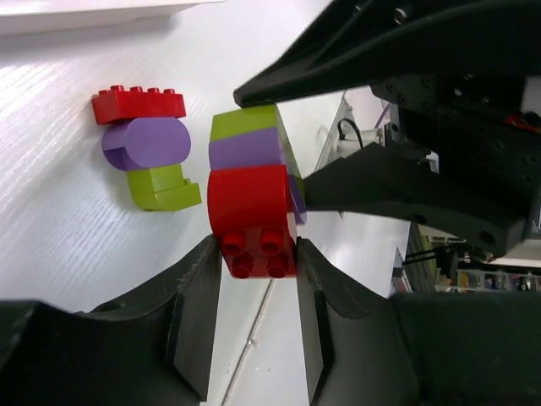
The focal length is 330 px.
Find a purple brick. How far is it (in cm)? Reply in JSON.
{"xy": [153, 141], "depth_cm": 25.4}
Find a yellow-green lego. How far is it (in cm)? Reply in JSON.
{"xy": [239, 122], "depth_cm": 15.1}
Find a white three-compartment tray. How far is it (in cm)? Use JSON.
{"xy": [21, 16], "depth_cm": 16.5}
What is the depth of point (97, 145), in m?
0.250
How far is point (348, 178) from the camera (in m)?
0.195
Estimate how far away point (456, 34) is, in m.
0.107
